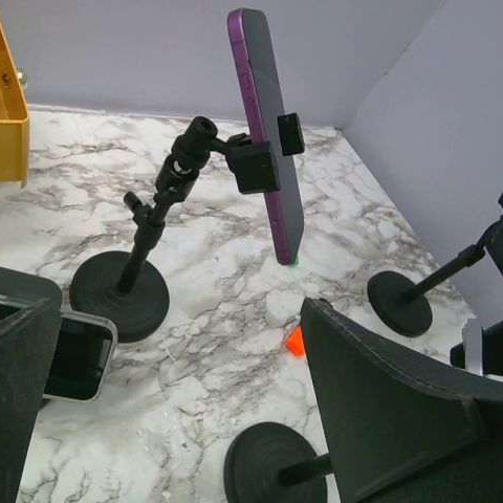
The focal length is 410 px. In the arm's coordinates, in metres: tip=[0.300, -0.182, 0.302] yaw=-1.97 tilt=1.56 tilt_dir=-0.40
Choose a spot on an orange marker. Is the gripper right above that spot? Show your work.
Orange marker: at (293, 348)
Going straight down, the gripper lands at: (71, 472)
Offset right in the picture ≈ 0.241 m
Offset up in the picture ≈ 0.157 m
Picture right, in the arm's axes = (cos(yaw), sin(yaw)) = (cos(-1.97), sin(-1.97)) = (-0.389, -0.921)
Picture up, in the arm's axes = (-sin(yaw), cos(yaw)) = (0.921, -0.389)
Move = offset right × picture right + offset up × picture up = 0.241 × (-0.389, -0.921) + 0.157 × (0.921, -0.389) = (0.051, -0.283) m
Target = tip + move = (0.300, -0.182) + (0.051, -0.283) = (0.351, -0.465) m
Distance to move = √(0.051² + (-0.283)²) = 0.288 m
Lined up (within 0.02 m)? 0.288 ≥ 0.02, so no
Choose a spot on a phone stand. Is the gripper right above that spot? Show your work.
Phone stand: at (118, 287)
Going straight down, the gripper lands at: (71, 472)
Offset right in the picture ≈ 0.013 m
Offset up in the picture ≈ 0.178 m
Picture right, in the arm's axes = (cos(yaw), sin(yaw)) = (cos(-1.97), sin(-1.97)) = (-0.389, -0.921)
Picture up, in the arm's axes = (-sin(yaw), cos(yaw)) = (0.921, -0.389)
Move = offset right × picture right + offset up × picture up = 0.013 × (-0.389, -0.921) + 0.178 × (0.921, -0.389) = (0.159, -0.081) m
Target = tip + move = (0.300, -0.182) + (0.159, -0.081) = (0.459, -0.263) m
Distance to move = √(0.159² + (-0.081)²) = 0.178 m
Lined up (within 0.02 m)? 0.178 ≥ 0.02, so no
